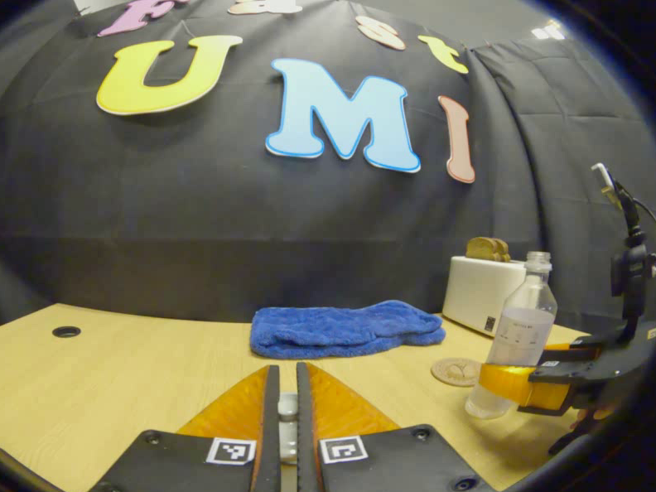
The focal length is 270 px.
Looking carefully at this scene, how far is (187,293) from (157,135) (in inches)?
15.13

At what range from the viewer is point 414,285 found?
65.0 cm

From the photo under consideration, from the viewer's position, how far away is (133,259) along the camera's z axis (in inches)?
16.63

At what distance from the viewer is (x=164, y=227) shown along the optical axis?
44.0 centimetres

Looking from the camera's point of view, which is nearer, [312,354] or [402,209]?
[312,354]

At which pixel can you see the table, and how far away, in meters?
(101, 369), 0.220 meters

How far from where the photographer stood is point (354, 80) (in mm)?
563

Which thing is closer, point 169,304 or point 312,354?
point 312,354

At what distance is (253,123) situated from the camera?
1.600 feet

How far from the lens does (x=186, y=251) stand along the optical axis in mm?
460

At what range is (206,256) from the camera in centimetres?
47.5

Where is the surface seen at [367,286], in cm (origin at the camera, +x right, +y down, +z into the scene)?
(9.3, 10.5, 60.4)

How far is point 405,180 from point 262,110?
37.9cm

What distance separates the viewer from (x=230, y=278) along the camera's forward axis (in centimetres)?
49.7

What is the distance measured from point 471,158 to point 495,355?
0.69m

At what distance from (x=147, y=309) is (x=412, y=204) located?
0.67 metres

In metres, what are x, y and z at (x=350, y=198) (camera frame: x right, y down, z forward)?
(0.051, -0.117, 0.567)
